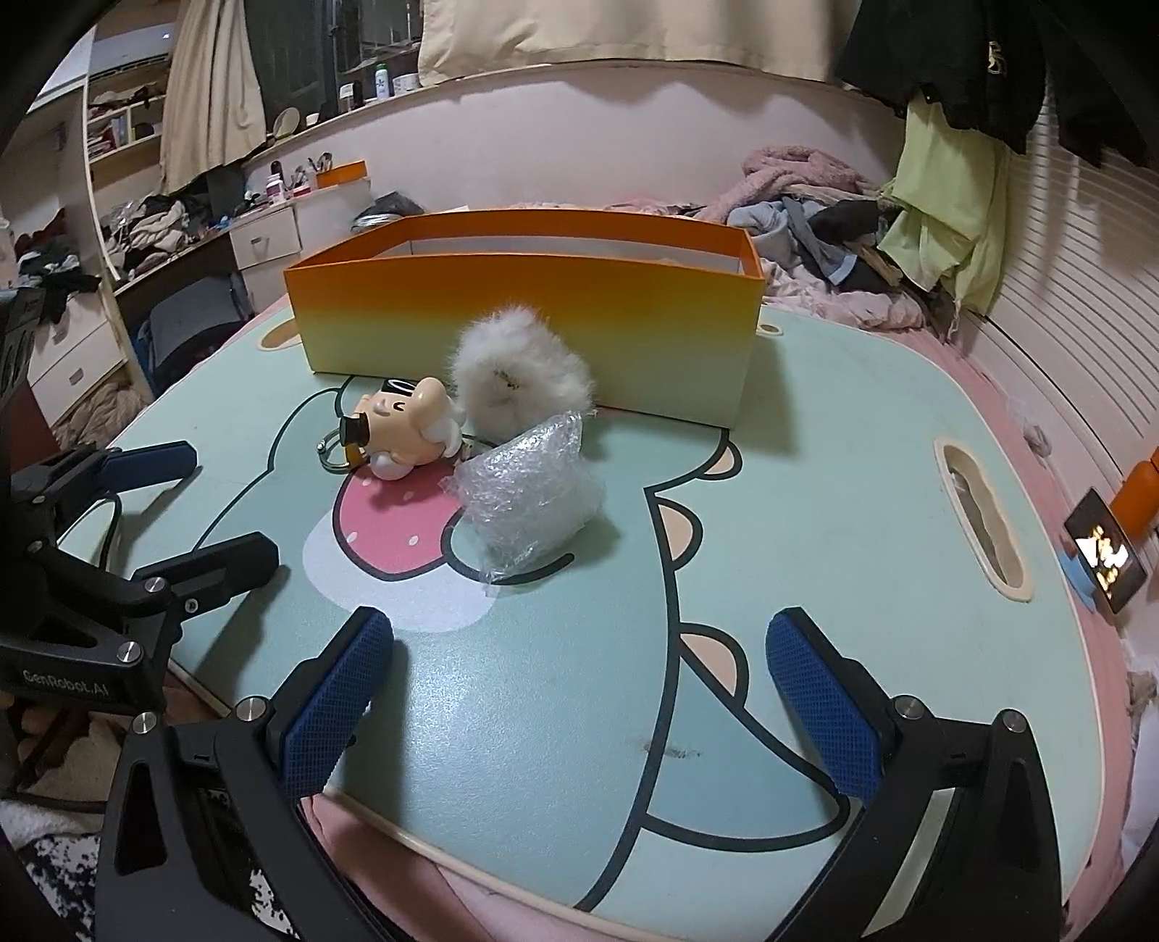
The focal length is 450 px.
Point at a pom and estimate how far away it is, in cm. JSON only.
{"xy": [513, 374], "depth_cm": 15.2}
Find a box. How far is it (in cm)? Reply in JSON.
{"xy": [658, 299], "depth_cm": 15.1}
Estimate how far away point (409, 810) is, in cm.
8.0
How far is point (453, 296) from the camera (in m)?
0.17
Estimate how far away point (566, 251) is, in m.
0.26
